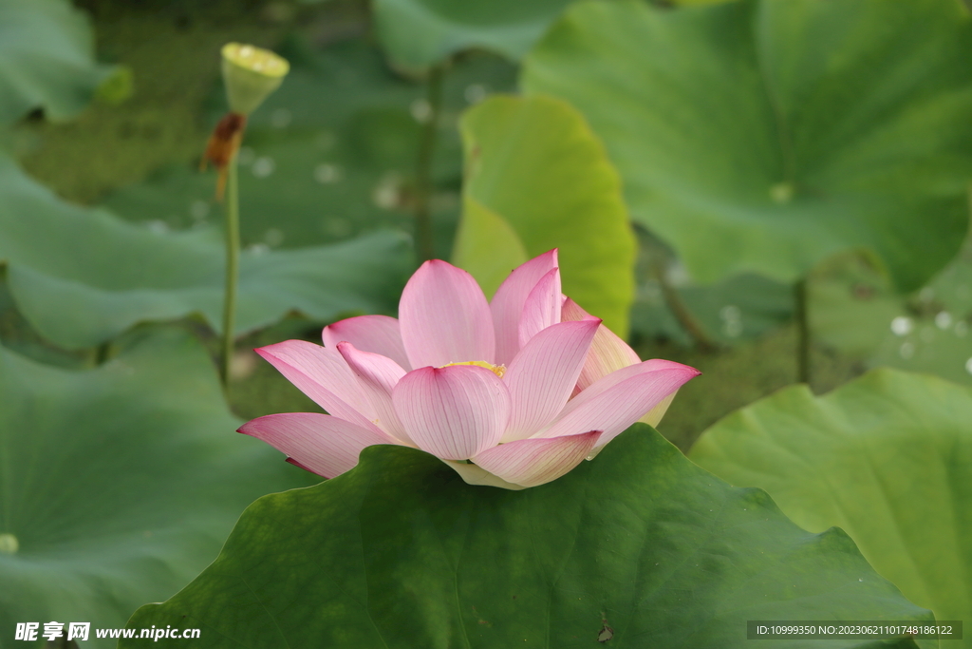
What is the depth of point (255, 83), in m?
2.663
